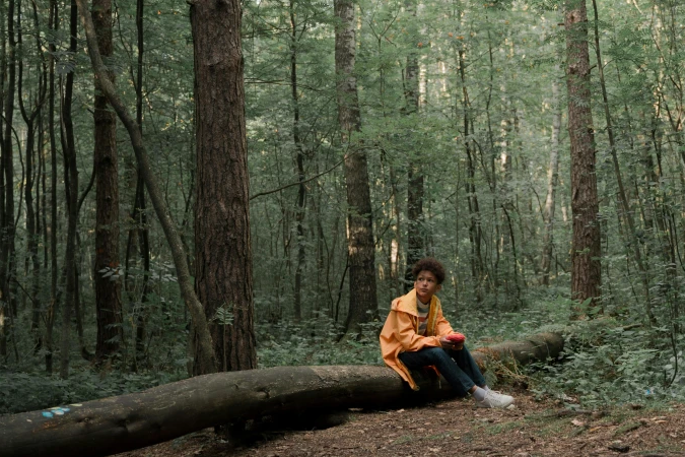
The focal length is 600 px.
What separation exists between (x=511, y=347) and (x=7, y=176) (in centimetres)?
844

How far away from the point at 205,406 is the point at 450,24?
15574mm

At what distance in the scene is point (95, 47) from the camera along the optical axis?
17.7ft

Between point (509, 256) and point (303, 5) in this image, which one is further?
point (509, 256)

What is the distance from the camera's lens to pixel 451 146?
48.4 feet

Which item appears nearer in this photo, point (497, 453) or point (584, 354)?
point (497, 453)

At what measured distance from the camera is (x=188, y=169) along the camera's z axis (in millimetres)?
12164

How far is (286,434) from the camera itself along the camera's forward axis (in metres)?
5.41

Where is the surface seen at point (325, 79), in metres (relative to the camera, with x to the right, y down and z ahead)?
(-0.37, -3.17, 12.78)

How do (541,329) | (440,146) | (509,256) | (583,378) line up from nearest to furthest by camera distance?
(583,378), (541,329), (440,146), (509,256)

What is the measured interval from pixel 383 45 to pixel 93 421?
14.9 meters

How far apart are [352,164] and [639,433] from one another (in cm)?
854

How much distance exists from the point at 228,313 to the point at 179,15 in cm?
804

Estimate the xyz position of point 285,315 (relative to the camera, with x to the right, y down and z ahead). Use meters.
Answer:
(-1.56, 2.38, 16.59)

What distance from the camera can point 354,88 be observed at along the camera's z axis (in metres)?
11.8

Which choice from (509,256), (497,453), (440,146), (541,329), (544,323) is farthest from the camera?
(509,256)

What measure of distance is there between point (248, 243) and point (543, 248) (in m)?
15.9

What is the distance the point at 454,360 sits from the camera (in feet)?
21.4

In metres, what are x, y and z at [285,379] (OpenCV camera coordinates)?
(-0.49, 1.31, 5.25)

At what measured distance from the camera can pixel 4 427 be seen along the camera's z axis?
11.8 feet

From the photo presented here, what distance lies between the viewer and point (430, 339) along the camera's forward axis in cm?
639

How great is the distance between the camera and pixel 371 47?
53.9 ft

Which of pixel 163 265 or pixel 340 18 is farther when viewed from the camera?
pixel 340 18
